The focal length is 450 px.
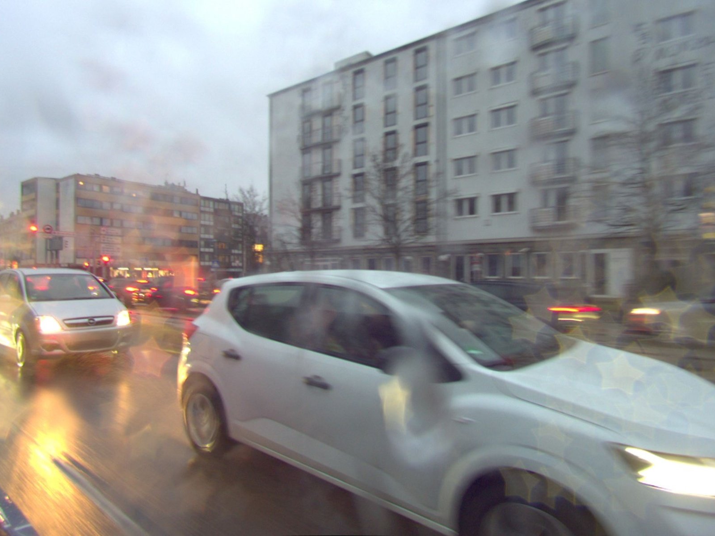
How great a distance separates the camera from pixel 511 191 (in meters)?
29.1

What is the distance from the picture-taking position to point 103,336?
7794mm

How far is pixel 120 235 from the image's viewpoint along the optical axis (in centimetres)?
4267

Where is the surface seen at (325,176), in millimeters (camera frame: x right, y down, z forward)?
(-2735, -7531, 37711)

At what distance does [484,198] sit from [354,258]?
37.3 ft

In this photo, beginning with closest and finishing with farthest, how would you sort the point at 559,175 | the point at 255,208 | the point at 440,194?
the point at 559,175 < the point at 440,194 < the point at 255,208

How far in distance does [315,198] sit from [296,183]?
2.73m

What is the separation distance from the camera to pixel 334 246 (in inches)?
1485

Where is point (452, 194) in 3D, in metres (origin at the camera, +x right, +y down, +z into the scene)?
(6.61, -5.01, 31.46)

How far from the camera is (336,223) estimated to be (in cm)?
3763

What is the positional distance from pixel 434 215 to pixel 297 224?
16518 mm

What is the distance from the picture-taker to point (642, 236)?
24933 millimetres

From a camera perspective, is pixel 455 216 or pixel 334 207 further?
pixel 334 207

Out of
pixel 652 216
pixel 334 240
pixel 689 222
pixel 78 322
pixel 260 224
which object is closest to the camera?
pixel 78 322

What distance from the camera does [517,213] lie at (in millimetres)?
28895

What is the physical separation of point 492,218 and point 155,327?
23.5m

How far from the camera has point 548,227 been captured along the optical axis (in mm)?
27323

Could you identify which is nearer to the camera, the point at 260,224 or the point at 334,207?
the point at 334,207

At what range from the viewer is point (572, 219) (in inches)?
1065

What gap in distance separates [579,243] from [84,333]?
86.3ft

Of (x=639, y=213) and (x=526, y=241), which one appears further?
(x=526, y=241)

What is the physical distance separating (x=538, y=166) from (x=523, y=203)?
7.78 feet

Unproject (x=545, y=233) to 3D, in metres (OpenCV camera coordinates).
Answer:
(11.53, -2.08, 27.89)
